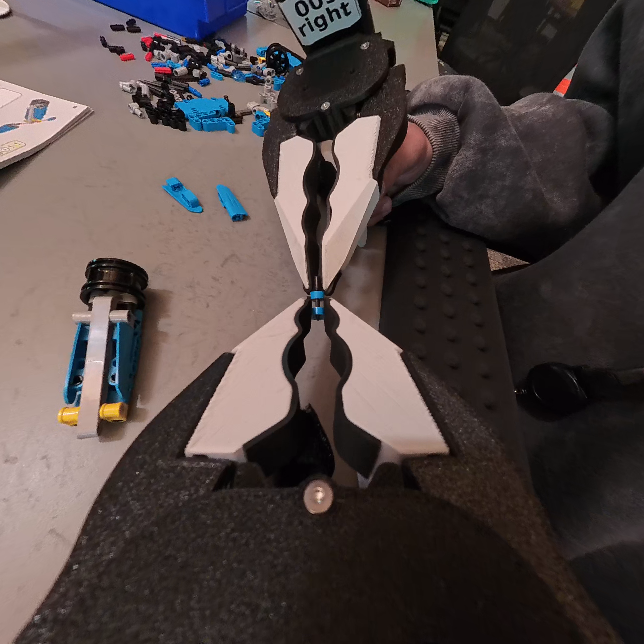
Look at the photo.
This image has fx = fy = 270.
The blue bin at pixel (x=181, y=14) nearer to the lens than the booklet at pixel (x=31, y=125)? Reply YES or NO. NO
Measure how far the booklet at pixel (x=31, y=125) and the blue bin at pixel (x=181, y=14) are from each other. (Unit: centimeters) 27.7 centimeters
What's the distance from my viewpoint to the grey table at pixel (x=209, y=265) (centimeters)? 20.3 centimeters
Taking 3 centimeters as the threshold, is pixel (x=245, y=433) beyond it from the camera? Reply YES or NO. YES
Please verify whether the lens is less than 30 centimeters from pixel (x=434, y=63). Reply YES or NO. NO
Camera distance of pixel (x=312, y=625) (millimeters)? 38 millimeters
